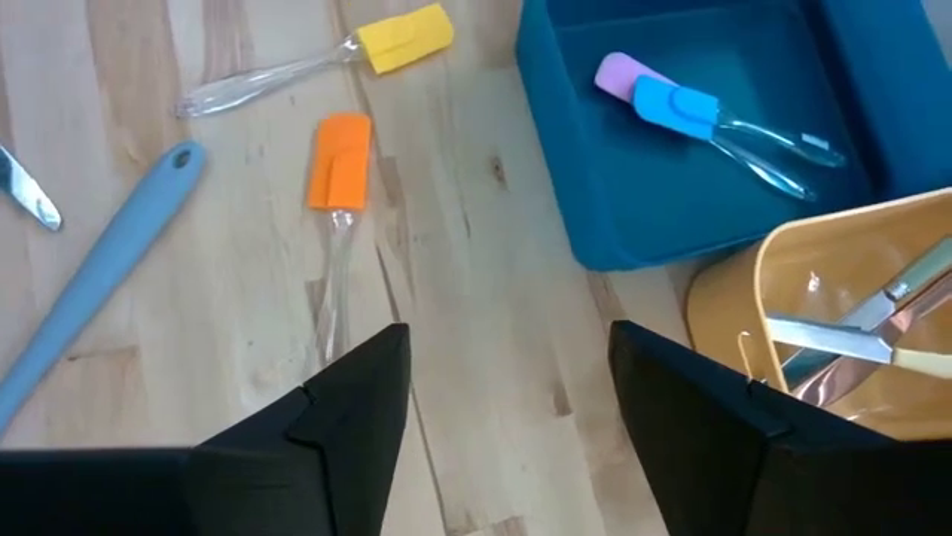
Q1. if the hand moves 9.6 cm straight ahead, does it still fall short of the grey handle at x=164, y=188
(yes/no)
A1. Yes

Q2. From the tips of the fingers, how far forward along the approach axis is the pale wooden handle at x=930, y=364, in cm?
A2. 13.4 cm

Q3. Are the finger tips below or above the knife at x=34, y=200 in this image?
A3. Below

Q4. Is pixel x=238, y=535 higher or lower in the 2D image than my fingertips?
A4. Lower

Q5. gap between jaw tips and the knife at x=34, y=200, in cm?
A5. 28.6 cm

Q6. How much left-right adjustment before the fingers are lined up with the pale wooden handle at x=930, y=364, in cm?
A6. 24.2 cm to the right

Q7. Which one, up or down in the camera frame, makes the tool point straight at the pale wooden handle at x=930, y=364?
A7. Down

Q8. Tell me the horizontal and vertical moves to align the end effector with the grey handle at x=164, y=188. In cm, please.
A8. 17.6 cm to the left and 0.4 cm up

